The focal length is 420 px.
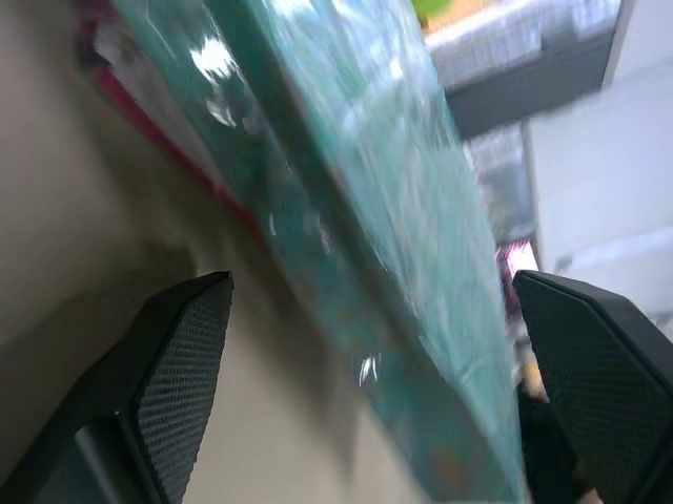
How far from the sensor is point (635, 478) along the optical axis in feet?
0.20

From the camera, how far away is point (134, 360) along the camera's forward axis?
63 millimetres

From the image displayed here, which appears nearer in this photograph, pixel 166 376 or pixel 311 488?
pixel 166 376

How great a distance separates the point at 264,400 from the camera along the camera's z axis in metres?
0.11

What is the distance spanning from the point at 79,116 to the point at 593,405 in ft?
0.36

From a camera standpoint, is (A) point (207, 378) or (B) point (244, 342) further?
(B) point (244, 342)

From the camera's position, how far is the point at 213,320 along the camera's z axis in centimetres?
8.6

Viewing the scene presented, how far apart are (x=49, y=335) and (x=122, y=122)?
47 mm

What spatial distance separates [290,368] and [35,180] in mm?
84

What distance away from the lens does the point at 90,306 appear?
73 mm

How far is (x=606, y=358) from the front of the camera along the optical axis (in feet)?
0.22

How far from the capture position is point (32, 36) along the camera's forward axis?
0.08 meters

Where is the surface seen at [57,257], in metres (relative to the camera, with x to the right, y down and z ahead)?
(-0.048, 0.000, 0.070)

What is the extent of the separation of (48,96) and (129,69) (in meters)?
0.01

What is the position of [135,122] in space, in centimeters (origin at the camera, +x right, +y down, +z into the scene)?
(-4.5, -3.0, 9.2)

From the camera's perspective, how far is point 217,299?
8.8cm

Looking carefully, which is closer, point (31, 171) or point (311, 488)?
point (31, 171)

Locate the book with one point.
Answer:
(357, 177)
